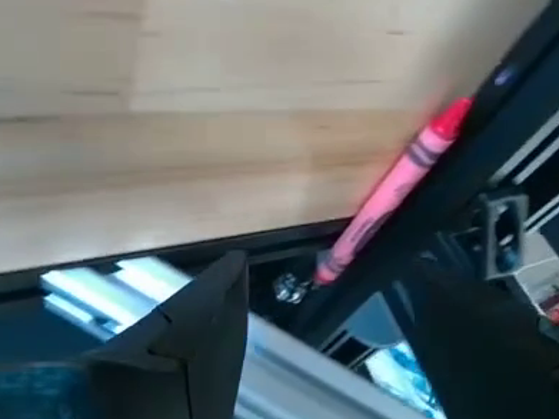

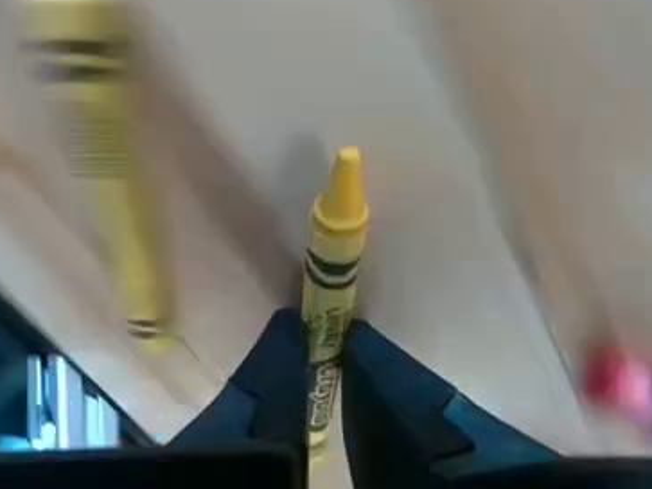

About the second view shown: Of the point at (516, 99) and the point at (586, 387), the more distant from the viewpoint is the point at (586, 387).
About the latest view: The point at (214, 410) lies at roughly 6.8 cm from the camera.
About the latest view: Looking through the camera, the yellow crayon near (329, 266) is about 9.2 cm away.
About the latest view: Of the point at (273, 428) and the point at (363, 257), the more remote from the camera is the point at (363, 257).
